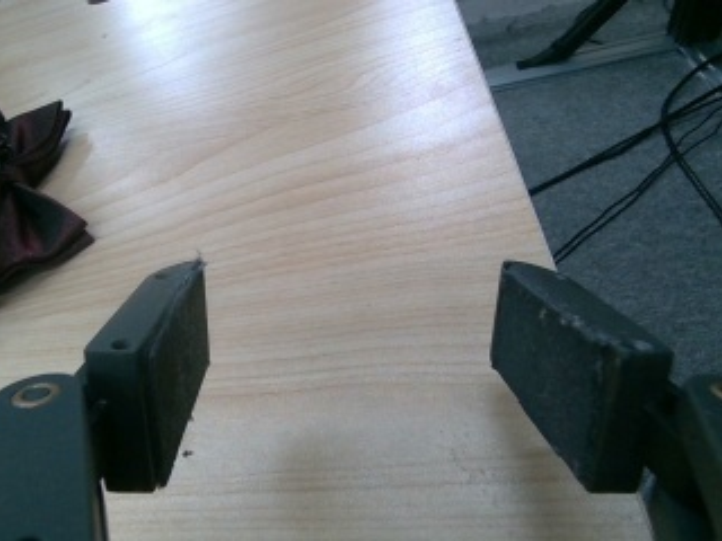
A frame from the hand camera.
The surface at (698, 138) is at a depth of one thousand fifty-three millimetres.
The additional distance from the camera to the surface at (201, 413), beyond the surface at (122, 445), is sixty-five millimetres.
From where the picture was taken, the surface at (535, 73) is about one thousand three hundred five millimetres away.
The camera is separated from the surface at (174, 170) by two hundred five millimetres.
The surface at (562, 80) appears at a camera distance of one thousand two hundred sixty-two millimetres.
In the real scene, the surface at (122, 445) and the surface at (174, 170) are separated by one hundred sixty millimetres, point to point.
